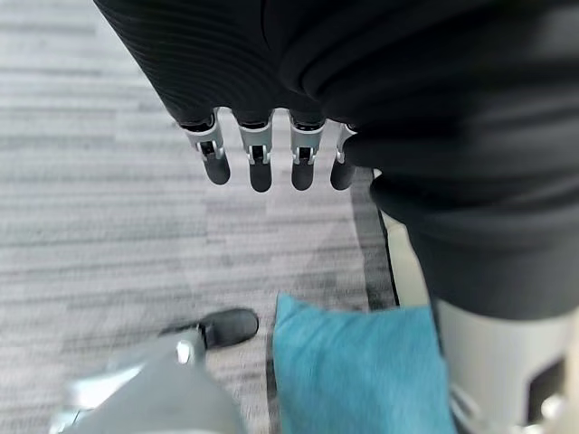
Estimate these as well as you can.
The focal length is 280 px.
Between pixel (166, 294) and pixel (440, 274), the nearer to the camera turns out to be pixel (440, 274).
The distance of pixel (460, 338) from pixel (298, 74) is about 75 millimeters.
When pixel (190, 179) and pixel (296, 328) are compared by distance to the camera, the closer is pixel (296, 328).
